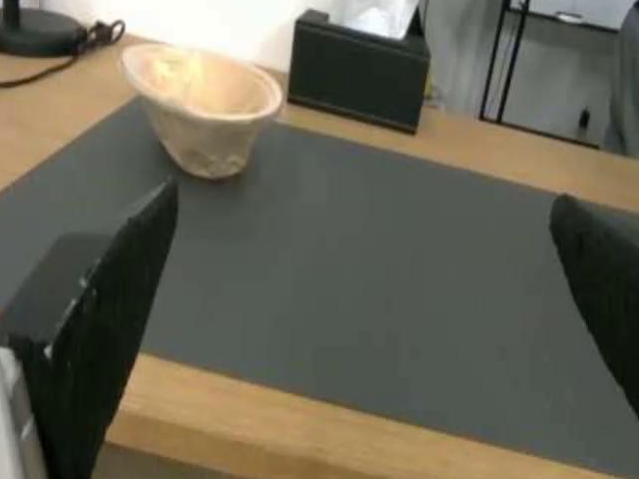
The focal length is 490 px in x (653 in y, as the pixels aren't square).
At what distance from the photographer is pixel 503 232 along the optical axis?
0.509 metres

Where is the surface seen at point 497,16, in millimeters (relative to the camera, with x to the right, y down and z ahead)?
(1078, -1014, 2880)

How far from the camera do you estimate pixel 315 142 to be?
621 millimetres

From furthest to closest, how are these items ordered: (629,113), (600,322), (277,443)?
(629,113) > (277,443) > (600,322)

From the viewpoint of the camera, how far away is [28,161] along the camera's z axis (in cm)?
45.6

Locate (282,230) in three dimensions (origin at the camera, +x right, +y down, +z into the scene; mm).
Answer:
(-34, -7, 439)

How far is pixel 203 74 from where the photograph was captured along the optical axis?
564mm

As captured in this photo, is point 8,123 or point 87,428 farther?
point 8,123

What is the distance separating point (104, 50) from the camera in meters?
0.782

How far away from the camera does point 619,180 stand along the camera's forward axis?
28.51 inches

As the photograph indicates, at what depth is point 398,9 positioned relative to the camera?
723 millimetres

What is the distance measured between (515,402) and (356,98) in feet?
1.527

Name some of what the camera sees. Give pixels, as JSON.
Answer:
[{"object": "beige bowl", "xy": [203, 104]}]

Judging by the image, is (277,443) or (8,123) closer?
(277,443)

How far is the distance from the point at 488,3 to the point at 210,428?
3.027 meters

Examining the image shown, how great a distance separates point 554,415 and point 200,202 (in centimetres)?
31.7

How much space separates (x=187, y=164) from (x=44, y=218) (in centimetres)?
13.3

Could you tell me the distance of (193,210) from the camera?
0.437m
